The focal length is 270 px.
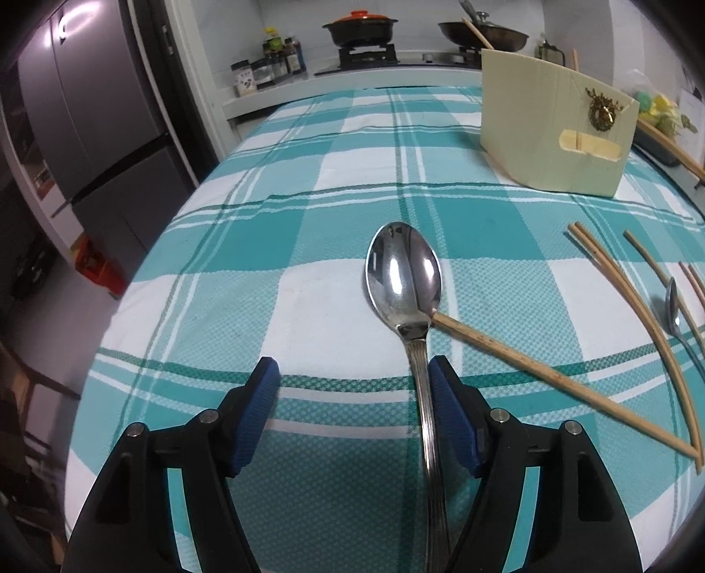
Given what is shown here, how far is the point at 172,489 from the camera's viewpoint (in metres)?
0.088

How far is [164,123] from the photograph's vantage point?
51.8 centimetres

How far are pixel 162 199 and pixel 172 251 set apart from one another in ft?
2.425

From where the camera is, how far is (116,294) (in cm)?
112.9

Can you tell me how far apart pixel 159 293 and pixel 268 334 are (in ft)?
0.387

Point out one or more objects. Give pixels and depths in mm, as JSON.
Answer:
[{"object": "wooden chopstick", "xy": [560, 378], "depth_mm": 96}, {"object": "large steel spoon", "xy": [403, 275], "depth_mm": 139}]

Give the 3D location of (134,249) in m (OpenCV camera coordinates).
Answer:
(-0.960, -0.189, 0.918)

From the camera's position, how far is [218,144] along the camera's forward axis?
584 mm

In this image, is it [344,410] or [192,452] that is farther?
[344,410]

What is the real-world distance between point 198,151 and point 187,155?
0.127 ft

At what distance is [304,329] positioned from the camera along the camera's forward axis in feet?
0.465

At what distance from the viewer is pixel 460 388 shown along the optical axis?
89 millimetres

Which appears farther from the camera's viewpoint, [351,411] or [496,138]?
[496,138]

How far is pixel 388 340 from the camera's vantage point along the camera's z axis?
130 millimetres

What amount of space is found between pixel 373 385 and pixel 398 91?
61.5 centimetres

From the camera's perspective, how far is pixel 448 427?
3.38 inches

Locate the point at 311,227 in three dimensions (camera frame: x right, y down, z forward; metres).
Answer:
(-0.029, -0.048, 0.197)

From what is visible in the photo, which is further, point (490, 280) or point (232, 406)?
point (490, 280)
